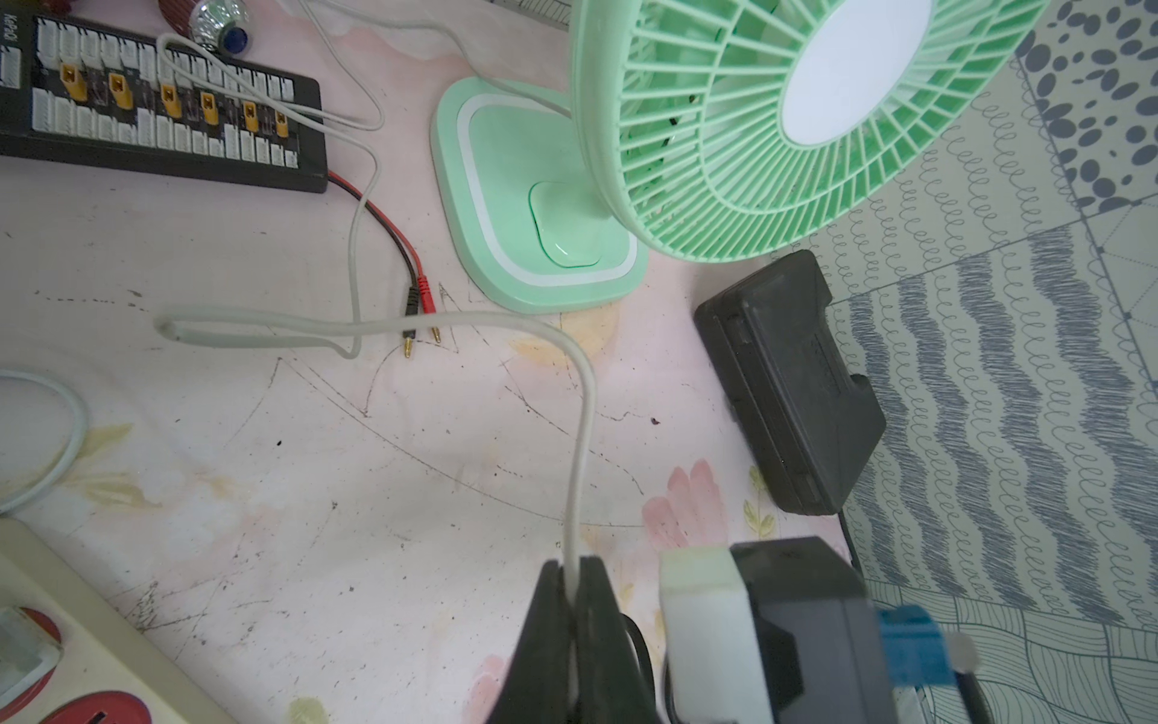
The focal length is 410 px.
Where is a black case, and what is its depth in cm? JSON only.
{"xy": [810, 415], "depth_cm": 41.1}
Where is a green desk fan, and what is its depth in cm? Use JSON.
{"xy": [749, 111], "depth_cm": 17.0}
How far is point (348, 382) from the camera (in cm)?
25.4
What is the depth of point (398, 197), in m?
0.30
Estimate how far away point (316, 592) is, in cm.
22.3
